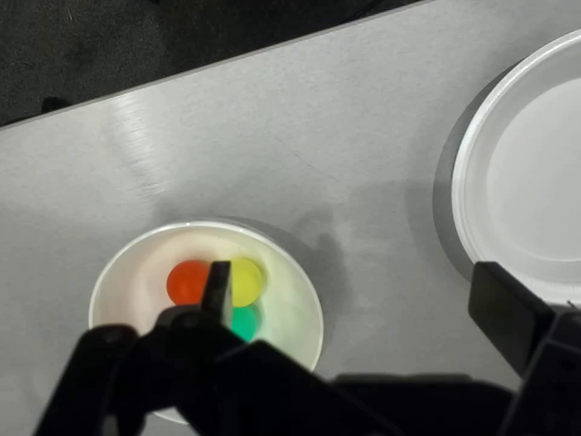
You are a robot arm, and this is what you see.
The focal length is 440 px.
In this photo, of point column 370, row 367 and point column 390, row 113, the one closer to the camera is point column 390, row 113.
The distance from the camera to point column 265, row 105 is 352 mm.
Relative to the camera, point column 246, row 218 sits at a depth of 382 mm.
The camera is separated from point column 345, row 235 by 391 mm.
The camera sees point column 190, row 135 at a depth of 358 mm.
Taking depth into account, point column 370, row 367 and point column 190, row 135 are 278 mm apart.
